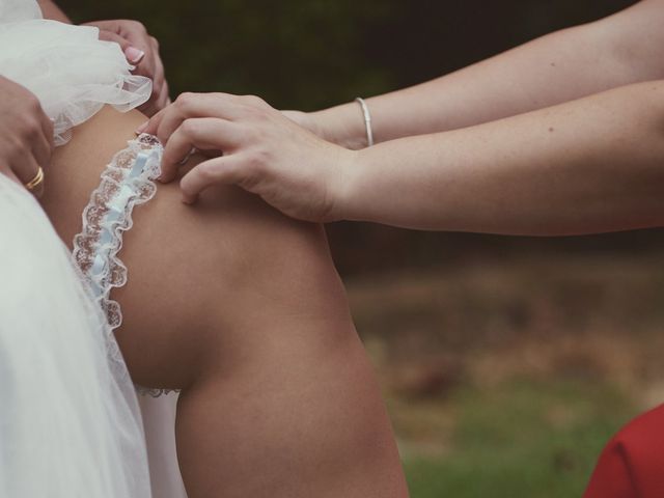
depth to the thin silver bracelet - 4.6 feet
